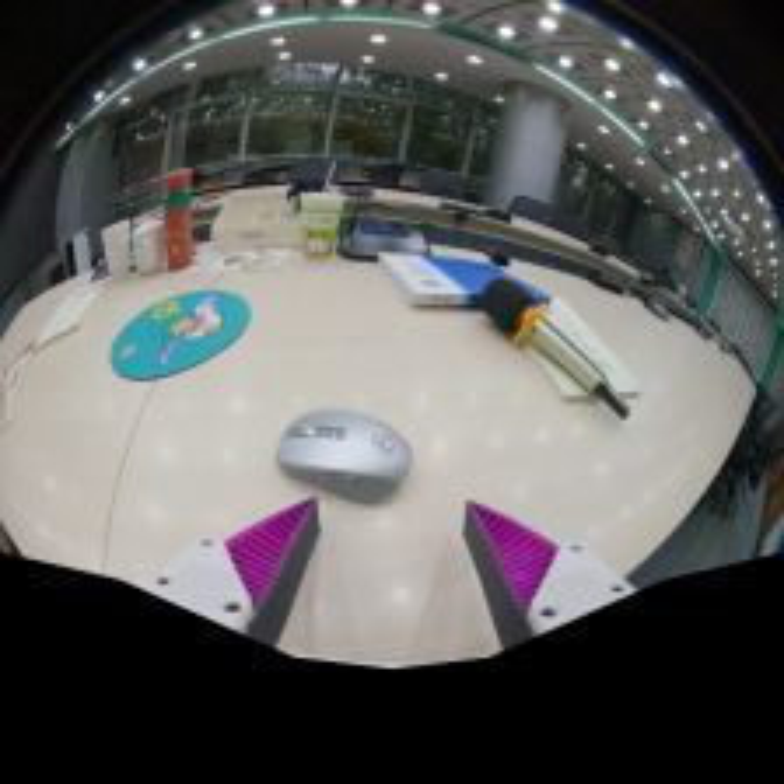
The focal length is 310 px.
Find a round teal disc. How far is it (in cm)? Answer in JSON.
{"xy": [173, 337], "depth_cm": 31.4}
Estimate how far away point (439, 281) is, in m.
0.484
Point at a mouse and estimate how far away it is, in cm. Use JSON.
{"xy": [351, 456], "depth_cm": 20.2}
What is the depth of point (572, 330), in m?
0.487
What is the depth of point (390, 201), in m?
1.505
